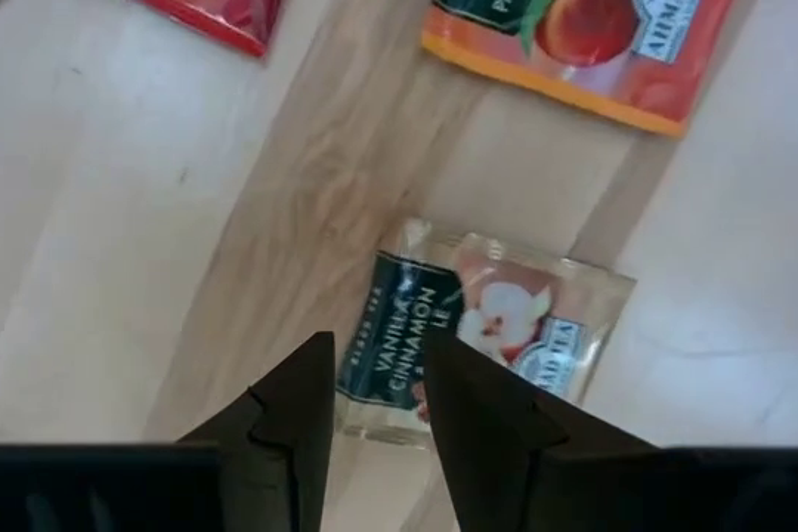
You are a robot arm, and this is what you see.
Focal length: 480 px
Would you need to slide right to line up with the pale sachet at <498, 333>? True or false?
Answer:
True.
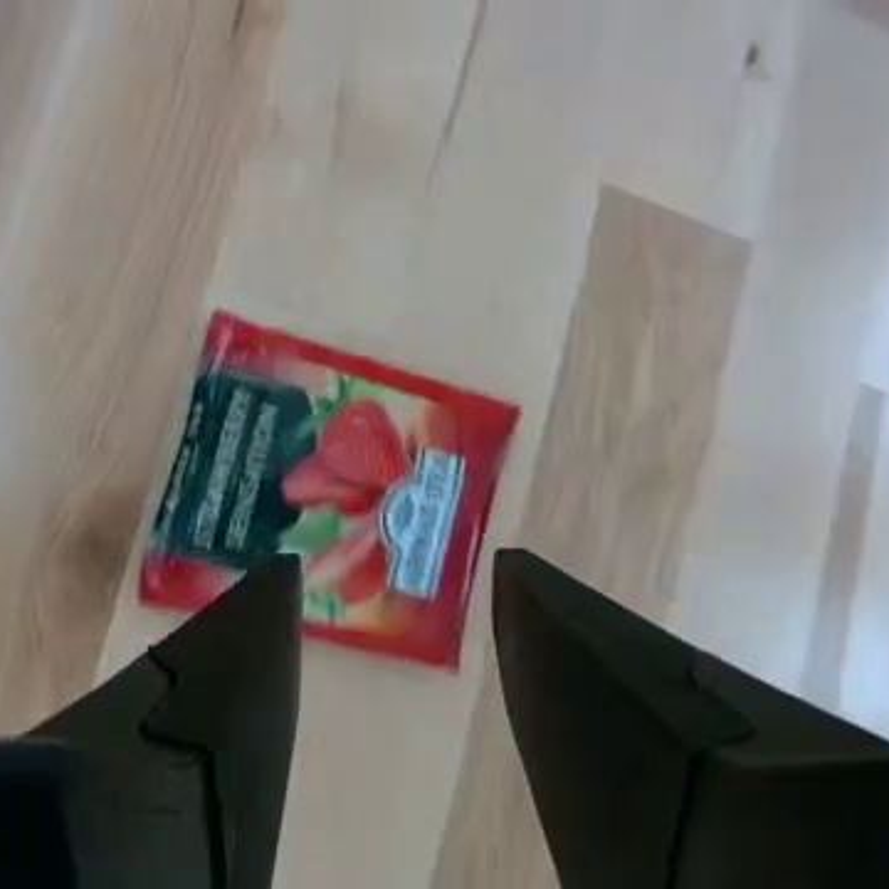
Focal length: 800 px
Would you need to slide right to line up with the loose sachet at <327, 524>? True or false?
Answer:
False.
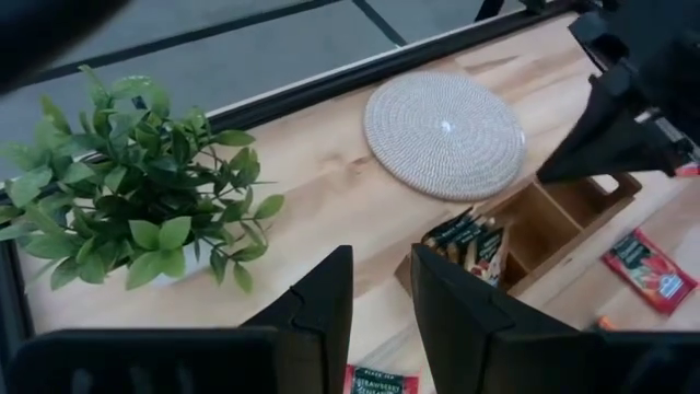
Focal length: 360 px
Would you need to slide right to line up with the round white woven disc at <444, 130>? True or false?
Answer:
True.
